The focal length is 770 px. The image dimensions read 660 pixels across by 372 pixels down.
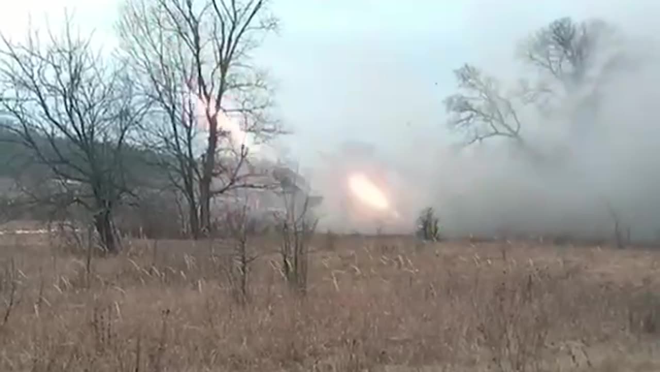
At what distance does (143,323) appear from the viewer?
30.9ft

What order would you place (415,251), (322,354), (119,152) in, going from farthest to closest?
(119,152) > (415,251) > (322,354)

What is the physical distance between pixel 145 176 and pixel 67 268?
14.3m

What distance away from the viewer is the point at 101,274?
14602 millimetres

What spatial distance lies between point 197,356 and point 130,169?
1958 centimetres

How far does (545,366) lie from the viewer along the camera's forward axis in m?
7.52

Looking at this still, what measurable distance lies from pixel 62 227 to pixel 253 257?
705 centimetres

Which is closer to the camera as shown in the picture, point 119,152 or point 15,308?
point 15,308

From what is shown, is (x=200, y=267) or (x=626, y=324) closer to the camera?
(x=626, y=324)

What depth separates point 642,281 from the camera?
14.3 metres

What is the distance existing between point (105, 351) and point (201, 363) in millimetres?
1001

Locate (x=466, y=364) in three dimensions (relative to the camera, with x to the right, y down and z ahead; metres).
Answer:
(1.39, 1.81, 7.83)

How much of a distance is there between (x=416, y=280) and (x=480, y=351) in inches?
202

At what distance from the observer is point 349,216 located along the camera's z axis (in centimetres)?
3466

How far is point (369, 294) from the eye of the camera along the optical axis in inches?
455

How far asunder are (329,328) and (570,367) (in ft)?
9.16

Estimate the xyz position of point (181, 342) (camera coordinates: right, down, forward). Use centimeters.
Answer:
(-163, 171, 848)

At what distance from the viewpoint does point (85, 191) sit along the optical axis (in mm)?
25203

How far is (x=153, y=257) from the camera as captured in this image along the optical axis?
1612cm

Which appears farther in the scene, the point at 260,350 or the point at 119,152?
the point at 119,152

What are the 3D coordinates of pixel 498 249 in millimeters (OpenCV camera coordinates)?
(4271, 1611, 19531)

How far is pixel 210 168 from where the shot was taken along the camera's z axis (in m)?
31.4

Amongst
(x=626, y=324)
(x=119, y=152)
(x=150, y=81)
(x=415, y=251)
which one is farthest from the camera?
(x=150, y=81)
